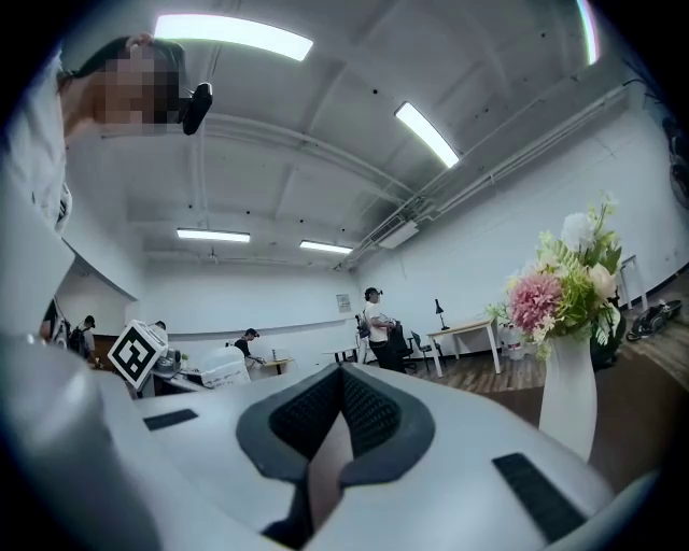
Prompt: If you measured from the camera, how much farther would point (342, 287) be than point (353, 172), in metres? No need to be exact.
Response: 2.5 meters

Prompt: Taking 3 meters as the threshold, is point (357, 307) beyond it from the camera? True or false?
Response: true

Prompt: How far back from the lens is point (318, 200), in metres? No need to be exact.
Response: 2.8 meters

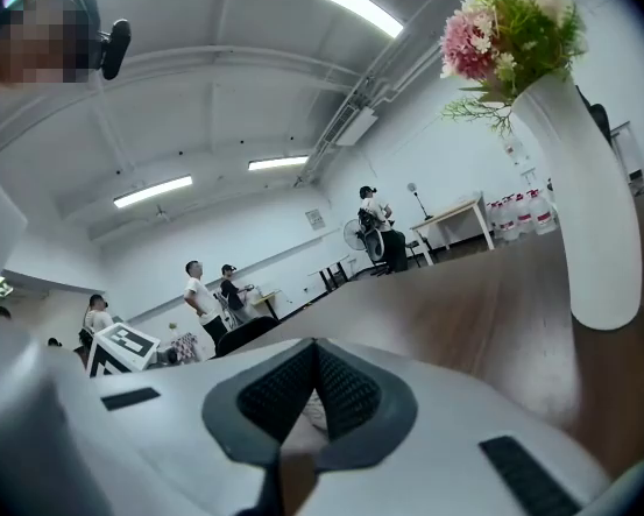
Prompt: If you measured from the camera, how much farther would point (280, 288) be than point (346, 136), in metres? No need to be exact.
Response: 0.9 meters

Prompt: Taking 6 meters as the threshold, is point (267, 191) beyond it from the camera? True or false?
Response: false

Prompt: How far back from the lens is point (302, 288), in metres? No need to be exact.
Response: 4.1 meters

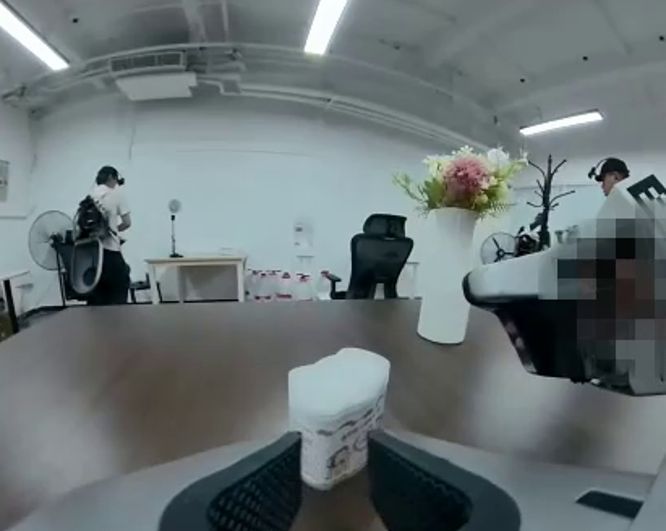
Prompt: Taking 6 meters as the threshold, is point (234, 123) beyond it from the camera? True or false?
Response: false

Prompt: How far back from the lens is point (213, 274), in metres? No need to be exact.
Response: 3.0 meters

